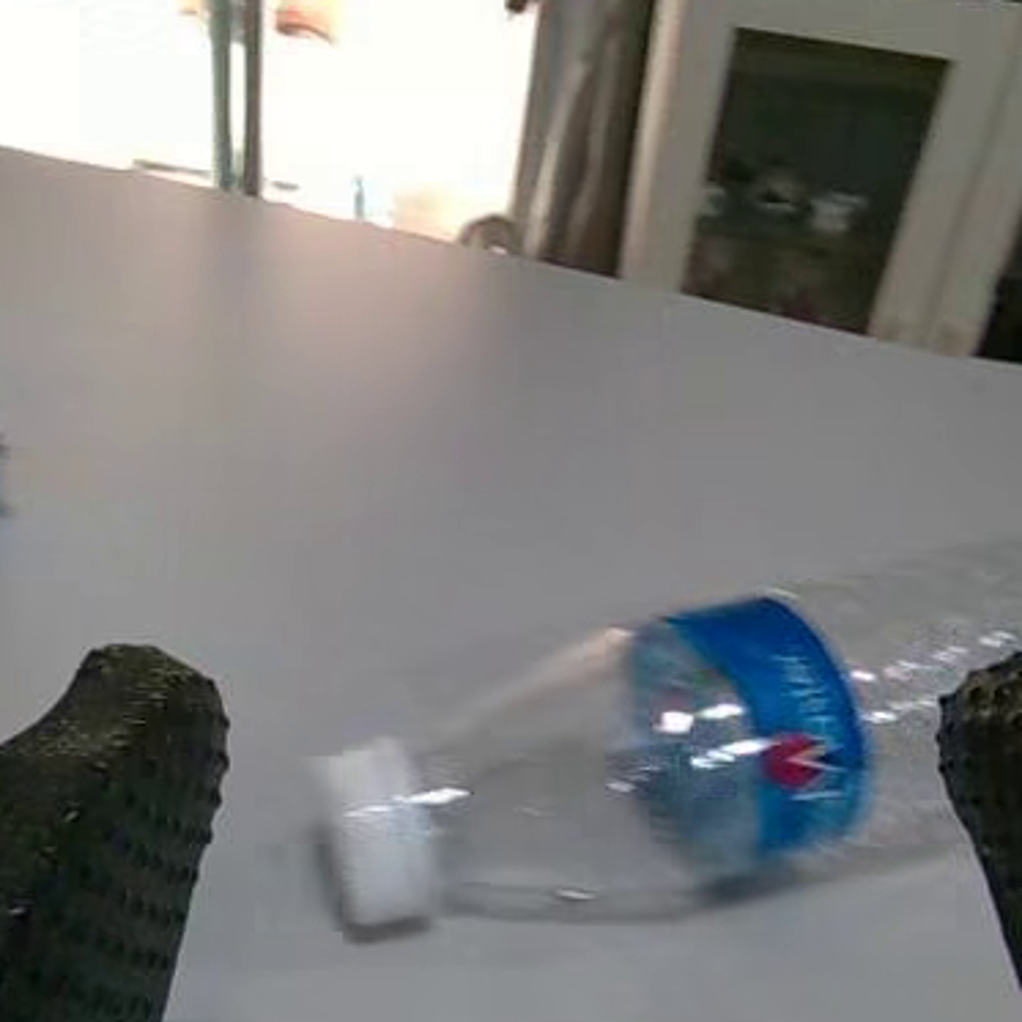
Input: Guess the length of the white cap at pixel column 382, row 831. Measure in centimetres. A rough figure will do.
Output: 3 centimetres.
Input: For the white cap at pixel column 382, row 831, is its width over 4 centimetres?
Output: No.
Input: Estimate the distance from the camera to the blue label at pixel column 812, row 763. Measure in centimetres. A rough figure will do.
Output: 19 centimetres.
